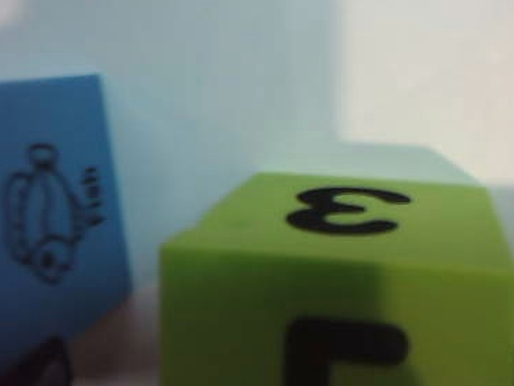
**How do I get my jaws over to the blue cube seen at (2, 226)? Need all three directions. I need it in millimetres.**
46 to the left, 13 up, 15 forward

